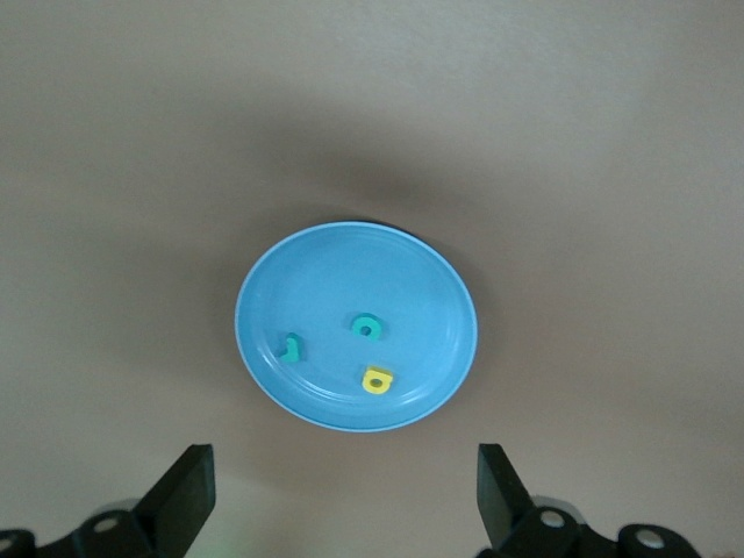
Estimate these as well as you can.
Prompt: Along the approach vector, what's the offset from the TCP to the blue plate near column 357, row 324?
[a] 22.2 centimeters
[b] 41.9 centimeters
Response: a

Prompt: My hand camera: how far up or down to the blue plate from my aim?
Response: 0.8 centimeters up

